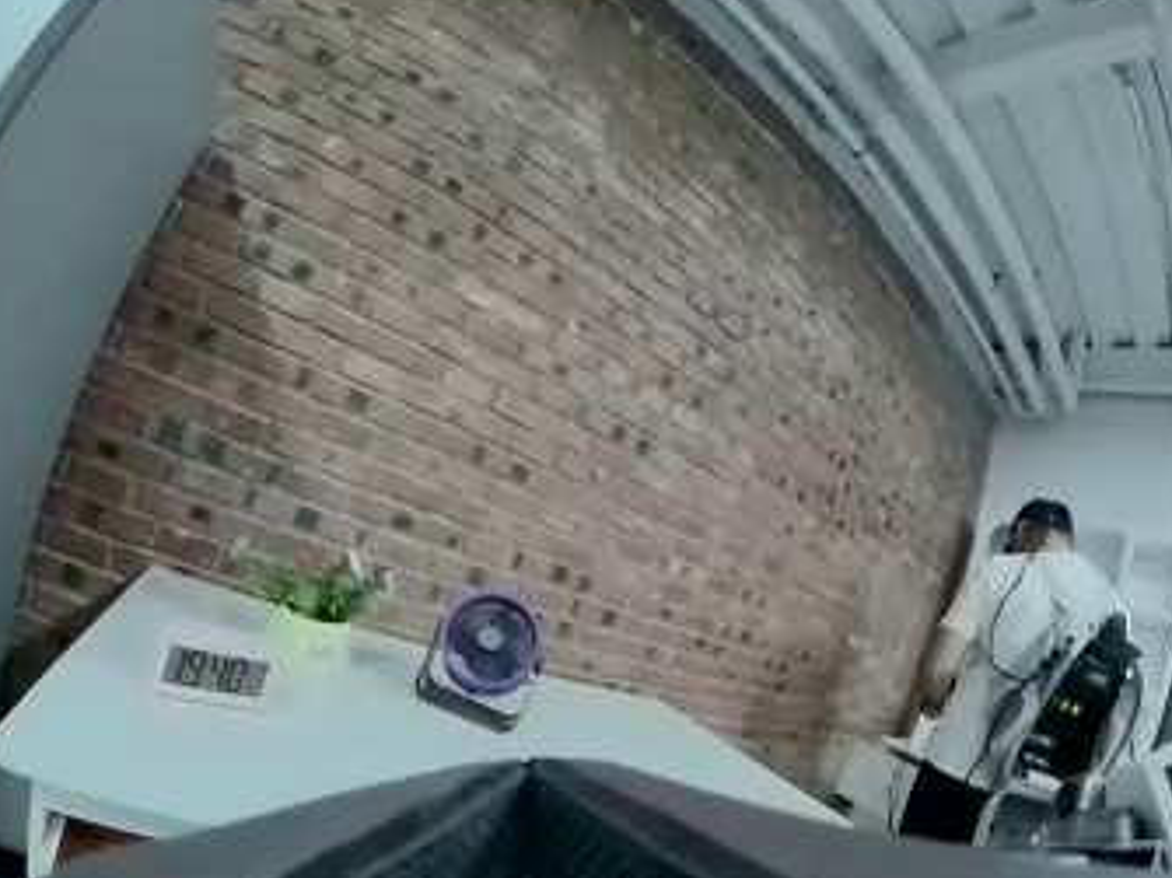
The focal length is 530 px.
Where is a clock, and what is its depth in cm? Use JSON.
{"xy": [204, 662], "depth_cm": 47.5}
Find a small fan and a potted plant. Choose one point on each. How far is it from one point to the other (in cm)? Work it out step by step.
Small fan: pixel (484, 662), depth ≈ 73.4 cm
Potted plant: pixel (320, 599), depth ≈ 69.3 cm
Difference across the image ≈ 24.3 cm
Depth difference = 73.4 − 69.3 = 4.1 cm
Straight-line distance = √(difference across the image² + depth difference²) = √(24.3² + 4.1²) = 24.6 cm
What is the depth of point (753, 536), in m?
1.423
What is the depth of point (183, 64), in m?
0.450
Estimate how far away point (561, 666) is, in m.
1.191
